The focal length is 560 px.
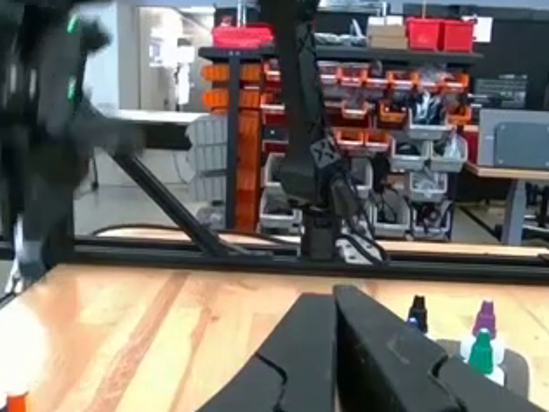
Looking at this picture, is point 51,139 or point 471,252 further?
point 471,252

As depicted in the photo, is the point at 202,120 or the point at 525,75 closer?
the point at 202,120

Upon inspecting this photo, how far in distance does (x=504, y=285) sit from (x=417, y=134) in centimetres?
156.8

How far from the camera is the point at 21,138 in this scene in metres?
0.438

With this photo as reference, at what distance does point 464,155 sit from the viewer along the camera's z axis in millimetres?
2266

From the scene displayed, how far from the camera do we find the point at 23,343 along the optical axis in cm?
54.5

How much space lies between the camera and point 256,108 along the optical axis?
2.468 meters

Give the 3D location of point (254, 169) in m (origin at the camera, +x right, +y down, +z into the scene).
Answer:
(-0.089, -0.165, 2.560)

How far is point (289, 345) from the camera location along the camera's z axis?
0.078 m

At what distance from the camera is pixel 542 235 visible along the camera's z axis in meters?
3.460

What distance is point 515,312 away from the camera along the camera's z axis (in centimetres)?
66.1

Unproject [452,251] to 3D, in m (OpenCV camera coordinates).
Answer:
(0.272, 0.069, 0.858)

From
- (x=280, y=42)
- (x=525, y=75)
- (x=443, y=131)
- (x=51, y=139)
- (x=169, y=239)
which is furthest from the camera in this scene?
(x=525, y=75)

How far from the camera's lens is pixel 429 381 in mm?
68

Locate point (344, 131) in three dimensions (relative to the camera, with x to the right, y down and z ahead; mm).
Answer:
(286, -302, 2284)

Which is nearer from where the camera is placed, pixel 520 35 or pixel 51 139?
pixel 51 139

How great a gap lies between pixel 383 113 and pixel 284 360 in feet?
7.416

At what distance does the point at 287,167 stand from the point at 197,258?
17.2 cm

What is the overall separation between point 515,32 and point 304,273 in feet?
11.755

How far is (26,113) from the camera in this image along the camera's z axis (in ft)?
1.434

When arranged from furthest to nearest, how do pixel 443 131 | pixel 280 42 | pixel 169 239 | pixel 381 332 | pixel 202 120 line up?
1. pixel 202 120
2. pixel 443 131
3. pixel 169 239
4. pixel 280 42
5. pixel 381 332

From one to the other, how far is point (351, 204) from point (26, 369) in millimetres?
434

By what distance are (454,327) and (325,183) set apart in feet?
0.787
